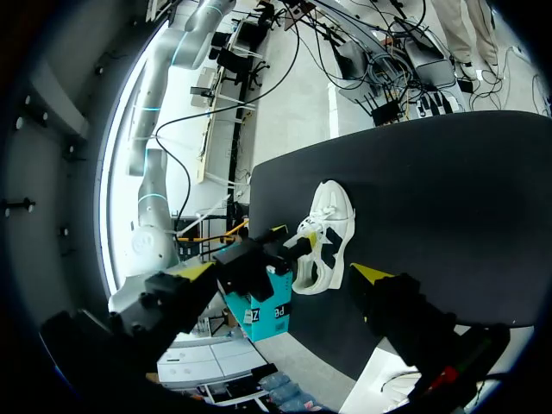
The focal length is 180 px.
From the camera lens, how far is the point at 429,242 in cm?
25.0

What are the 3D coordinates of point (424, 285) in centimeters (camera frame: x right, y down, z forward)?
(27.6, 16.5, 24.2)

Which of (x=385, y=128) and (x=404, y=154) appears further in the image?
(x=385, y=128)

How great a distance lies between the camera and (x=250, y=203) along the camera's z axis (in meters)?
0.910

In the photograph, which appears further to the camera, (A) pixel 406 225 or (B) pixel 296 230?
(B) pixel 296 230

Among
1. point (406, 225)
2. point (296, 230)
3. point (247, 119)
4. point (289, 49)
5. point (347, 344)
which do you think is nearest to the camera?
point (406, 225)

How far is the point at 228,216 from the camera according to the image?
3.253 meters

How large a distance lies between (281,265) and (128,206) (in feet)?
10.951

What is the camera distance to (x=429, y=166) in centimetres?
25.8

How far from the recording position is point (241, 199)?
309.8 centimetres

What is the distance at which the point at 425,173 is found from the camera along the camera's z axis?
0.870 feet

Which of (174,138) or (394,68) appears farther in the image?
(174,138)

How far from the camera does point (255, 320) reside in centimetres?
50.9

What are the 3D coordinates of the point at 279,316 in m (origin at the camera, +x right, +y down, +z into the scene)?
(-0.013, 0.422, 0.562)

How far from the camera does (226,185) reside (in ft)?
11.162

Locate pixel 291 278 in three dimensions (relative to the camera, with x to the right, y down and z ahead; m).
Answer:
(0.030, 0.267, 0.588)

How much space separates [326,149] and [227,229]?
10.665 ft

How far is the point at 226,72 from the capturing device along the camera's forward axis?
3119 millimetres

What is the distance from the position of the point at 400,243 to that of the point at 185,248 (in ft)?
9.658

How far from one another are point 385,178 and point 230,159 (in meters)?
3.503

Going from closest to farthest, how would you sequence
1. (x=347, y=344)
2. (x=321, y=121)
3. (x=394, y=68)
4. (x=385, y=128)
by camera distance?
1. (x=385, y=128)
2. (x=347, y=344)
3. (x=394, y=68)
4. (x=321, y=121)

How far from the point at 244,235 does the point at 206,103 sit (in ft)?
8.767

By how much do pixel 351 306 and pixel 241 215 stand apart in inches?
97.31
